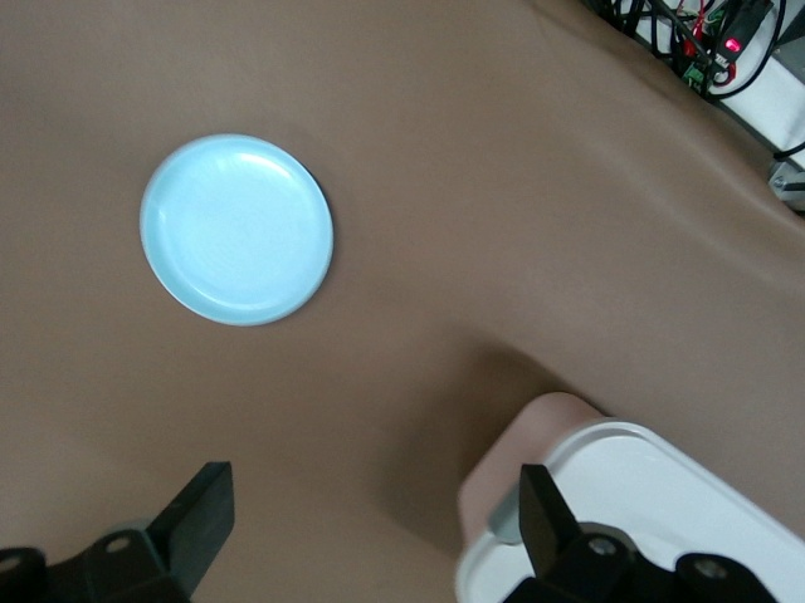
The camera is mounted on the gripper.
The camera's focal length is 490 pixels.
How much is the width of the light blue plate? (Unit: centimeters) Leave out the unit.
19.0
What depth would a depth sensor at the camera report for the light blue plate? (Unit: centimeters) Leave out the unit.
49.1
